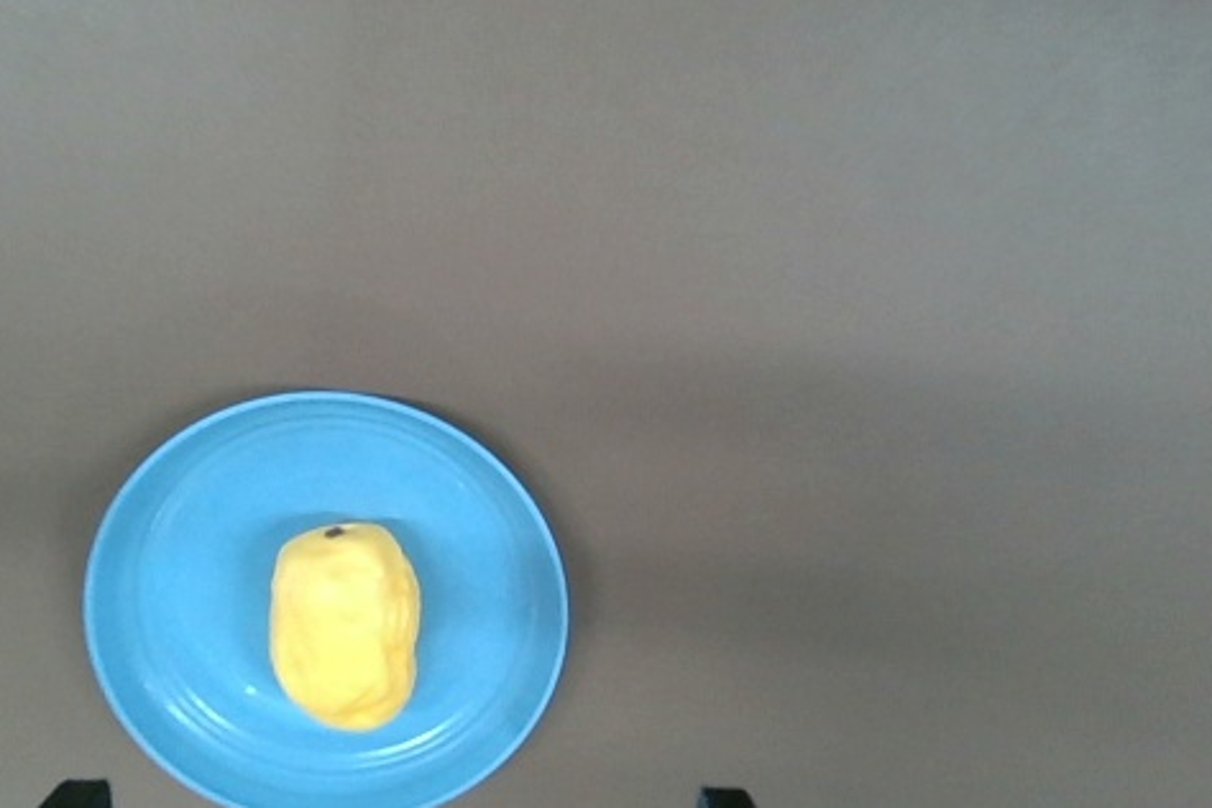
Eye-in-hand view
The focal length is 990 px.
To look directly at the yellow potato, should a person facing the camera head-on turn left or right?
Right.

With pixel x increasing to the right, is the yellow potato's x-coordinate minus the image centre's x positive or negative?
Negative.

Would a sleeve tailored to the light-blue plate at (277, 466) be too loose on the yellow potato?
Yes.

